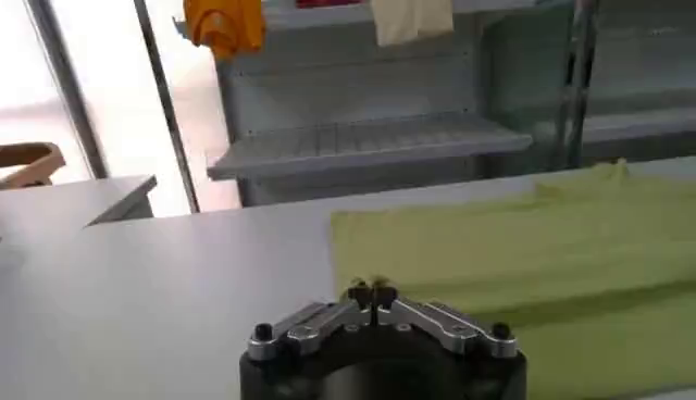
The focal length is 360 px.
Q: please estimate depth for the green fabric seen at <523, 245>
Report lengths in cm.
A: Roughly 36.5 centimeters.
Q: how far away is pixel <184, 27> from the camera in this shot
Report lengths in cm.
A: Roughly 85.8 centimeters.
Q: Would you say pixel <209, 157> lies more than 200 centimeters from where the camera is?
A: No.
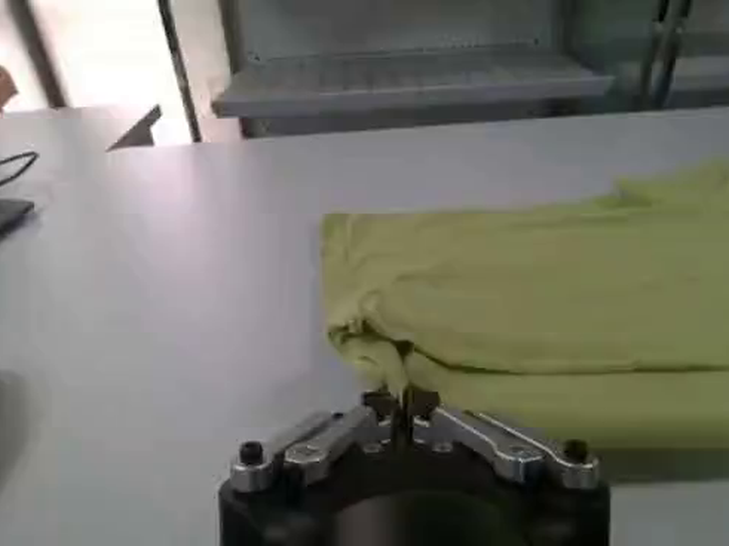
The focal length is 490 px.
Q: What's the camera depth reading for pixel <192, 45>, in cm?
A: Roughly 148.9 centimeters.
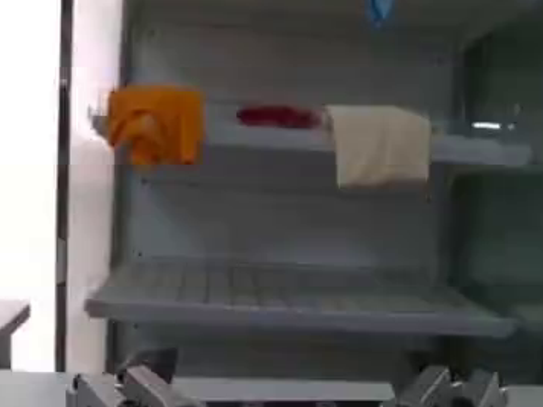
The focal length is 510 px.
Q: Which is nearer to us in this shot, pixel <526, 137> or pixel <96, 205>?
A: Pixel <526, 137>.
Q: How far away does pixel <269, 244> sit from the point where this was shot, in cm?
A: Roughly 139.2 centimeters.
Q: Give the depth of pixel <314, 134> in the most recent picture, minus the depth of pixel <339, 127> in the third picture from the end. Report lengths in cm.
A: -26.4 centimeters.
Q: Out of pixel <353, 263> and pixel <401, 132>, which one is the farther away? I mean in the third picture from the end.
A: Pixel <401, 132>.
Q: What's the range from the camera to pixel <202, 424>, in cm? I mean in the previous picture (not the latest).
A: Roughly 27.1 centimeters.
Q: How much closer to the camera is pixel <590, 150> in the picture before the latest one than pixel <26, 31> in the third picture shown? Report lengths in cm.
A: 94.5 centimeters.
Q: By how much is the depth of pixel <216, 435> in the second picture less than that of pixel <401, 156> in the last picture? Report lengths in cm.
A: 76.1 centimeters.
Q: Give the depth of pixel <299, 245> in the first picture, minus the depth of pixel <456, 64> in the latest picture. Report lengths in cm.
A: -102.1 centimeters.
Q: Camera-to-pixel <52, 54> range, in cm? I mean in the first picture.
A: Roughly 139.7 centimeters.
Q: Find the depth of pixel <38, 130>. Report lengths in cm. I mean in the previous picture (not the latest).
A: Roughly 77.2 centimeters.
